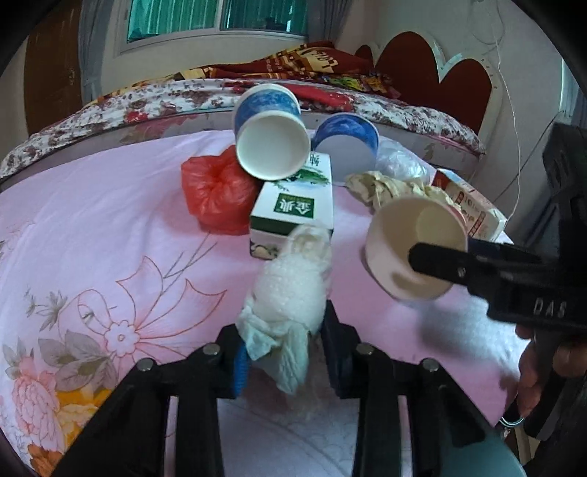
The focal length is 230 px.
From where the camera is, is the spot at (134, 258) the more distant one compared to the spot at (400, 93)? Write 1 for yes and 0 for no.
0
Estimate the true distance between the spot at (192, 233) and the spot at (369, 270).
Close to 142 mm.
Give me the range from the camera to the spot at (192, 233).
The camera is 171 mm from the spot at (192, 233).
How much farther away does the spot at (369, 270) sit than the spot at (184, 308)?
Roughly 38 mm.
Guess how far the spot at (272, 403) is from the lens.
The spot at (272, 403) sits about 92 mm away.
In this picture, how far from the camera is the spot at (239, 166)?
It's 161 mm away.
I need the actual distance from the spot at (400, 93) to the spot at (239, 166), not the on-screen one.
1527 mm or so.
